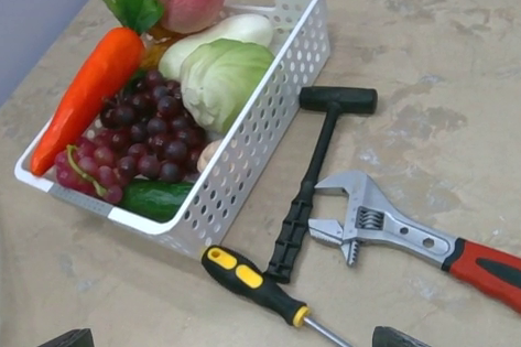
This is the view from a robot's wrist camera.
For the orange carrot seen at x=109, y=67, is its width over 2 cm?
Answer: Yes.
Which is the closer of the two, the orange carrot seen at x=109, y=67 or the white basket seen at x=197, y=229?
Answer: The white basket.
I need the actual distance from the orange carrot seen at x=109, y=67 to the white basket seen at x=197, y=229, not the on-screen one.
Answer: 19.3 cm.
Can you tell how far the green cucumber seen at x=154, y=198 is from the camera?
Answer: 43.7 cm.
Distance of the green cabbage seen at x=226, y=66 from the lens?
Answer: 42.2 cm.
